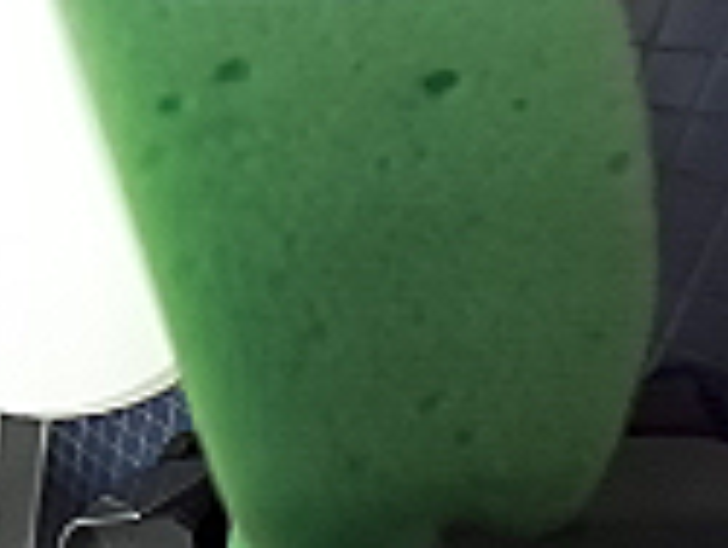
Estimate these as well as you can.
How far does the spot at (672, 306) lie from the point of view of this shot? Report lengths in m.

0.535 m

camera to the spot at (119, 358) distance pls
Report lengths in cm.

19.6 cm

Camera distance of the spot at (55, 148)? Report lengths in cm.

19.5 cm

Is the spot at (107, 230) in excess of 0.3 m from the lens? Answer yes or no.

No

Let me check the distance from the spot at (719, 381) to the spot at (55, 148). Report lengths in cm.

58.8 cm

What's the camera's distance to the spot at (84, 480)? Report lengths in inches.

37.8 in

